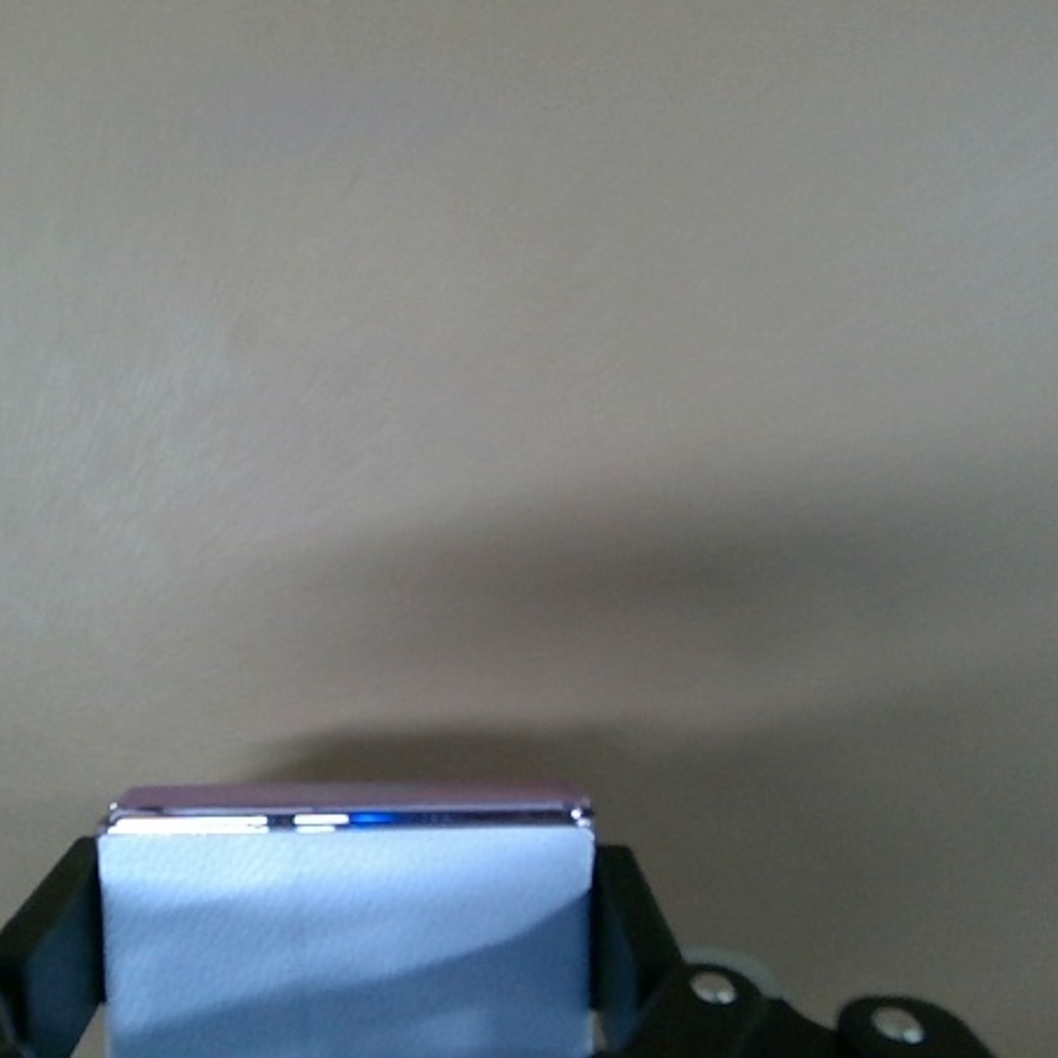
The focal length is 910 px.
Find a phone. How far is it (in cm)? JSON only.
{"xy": [319, 942], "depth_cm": 13.6}
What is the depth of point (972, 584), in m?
0.193
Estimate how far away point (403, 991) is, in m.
0.137
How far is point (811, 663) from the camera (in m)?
0.195
